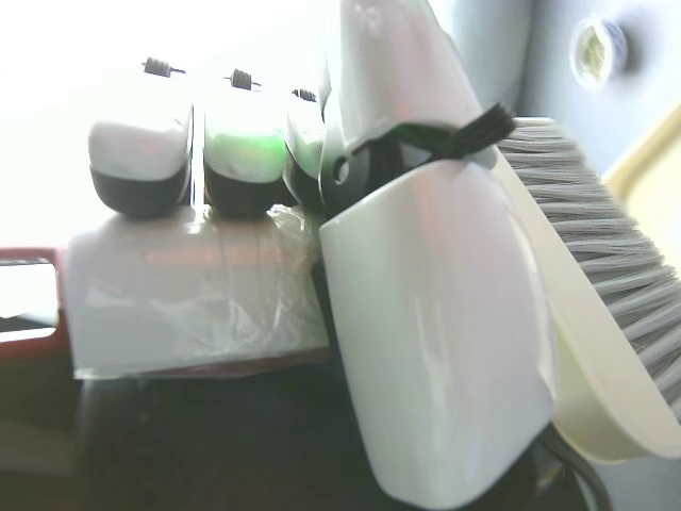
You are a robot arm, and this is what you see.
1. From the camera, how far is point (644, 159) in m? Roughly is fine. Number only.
0.23
